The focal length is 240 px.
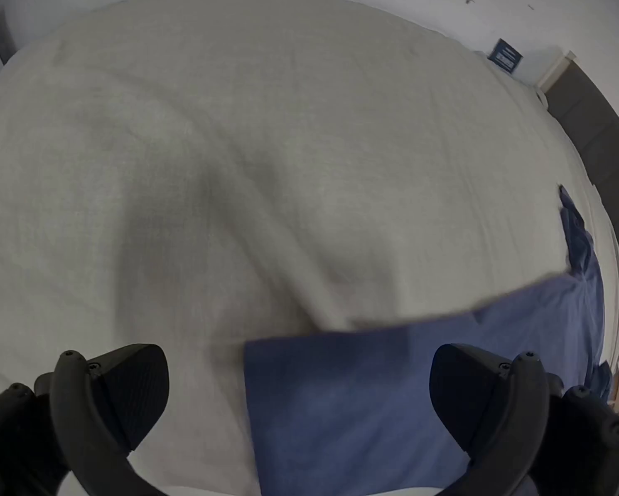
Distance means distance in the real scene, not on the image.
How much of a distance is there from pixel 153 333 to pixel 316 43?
0.33 m

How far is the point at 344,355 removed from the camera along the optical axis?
0.389 ft

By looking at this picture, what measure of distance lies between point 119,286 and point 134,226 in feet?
0.12

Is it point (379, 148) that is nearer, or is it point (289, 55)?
point (379, 148)

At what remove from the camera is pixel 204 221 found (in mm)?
123

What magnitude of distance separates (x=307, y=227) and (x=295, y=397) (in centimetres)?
9.4

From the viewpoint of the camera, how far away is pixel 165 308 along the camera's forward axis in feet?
0.34

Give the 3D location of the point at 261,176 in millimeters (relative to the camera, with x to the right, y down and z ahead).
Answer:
(-30, -44, 140)

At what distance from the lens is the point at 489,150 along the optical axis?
0.744 ft

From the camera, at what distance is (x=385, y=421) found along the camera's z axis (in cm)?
11.2

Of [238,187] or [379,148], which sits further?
[379,148]

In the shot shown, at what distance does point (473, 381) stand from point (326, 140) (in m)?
0.17

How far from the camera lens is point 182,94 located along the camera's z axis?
148mm

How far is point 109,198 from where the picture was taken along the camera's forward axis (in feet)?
0.37

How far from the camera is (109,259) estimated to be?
103 mm

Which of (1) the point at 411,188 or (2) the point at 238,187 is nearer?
(2) the point at 238,187

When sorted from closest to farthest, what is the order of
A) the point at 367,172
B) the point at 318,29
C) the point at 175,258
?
the point at 175,258, the point at 367,172, the point at 318,29

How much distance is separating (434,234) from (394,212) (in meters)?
0.04

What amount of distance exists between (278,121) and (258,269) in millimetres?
111

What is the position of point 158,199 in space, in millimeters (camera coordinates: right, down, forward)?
(-90, -27, 120)

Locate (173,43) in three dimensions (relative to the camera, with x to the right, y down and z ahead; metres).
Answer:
(-0.156, -0.236, 0.173)

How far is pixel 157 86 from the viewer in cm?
14.6

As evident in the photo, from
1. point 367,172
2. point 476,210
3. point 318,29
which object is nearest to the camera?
point 367,172
